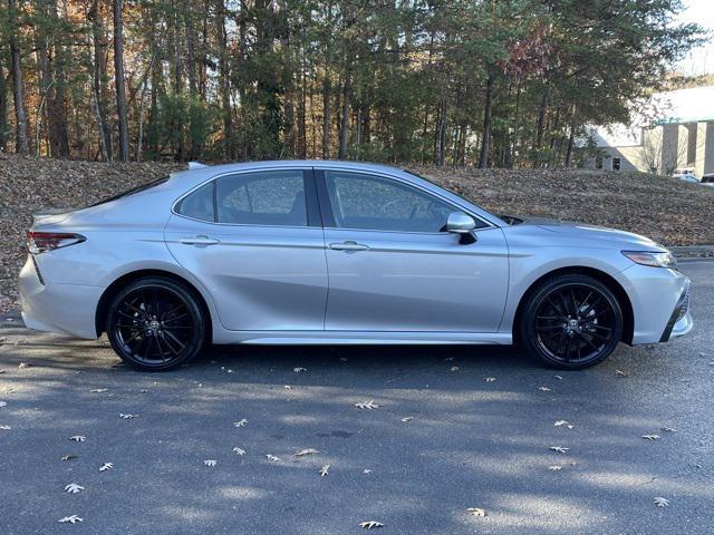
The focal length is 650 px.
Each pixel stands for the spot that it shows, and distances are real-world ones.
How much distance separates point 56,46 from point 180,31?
10.6 feet

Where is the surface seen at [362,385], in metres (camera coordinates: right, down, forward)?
(0.04, 0.88, 4.85)

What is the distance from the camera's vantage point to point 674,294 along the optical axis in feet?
16.4

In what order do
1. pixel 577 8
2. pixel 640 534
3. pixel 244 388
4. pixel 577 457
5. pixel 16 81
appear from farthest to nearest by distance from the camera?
pixel 577 8
pixel 16 81
pixel 244 388
pixel 577 457
pixel 640 534

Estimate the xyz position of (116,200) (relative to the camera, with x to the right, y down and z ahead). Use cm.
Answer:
(-192, -54, 520)

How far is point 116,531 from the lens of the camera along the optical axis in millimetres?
2926

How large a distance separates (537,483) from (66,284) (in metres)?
3.63

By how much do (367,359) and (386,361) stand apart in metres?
0.17

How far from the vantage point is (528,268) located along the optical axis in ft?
16.1

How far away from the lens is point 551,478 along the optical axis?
3428 millimetres

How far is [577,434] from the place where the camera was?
398 cm

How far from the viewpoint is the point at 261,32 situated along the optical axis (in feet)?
54.8

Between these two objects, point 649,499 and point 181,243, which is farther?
point 181,243

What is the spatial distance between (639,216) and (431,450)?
40.3 ft

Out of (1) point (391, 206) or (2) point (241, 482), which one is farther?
(1) point (391, 206)

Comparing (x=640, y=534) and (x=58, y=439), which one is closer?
(x=640, y=534)

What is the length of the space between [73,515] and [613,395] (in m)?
3.55

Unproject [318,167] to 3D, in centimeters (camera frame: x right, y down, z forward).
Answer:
(-30, -78, 510)

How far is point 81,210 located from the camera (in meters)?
5.22

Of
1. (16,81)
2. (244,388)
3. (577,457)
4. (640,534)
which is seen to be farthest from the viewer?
(16,81)

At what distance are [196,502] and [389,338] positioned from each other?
7.12 ft

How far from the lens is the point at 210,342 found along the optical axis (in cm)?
520

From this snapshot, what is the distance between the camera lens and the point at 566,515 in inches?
121
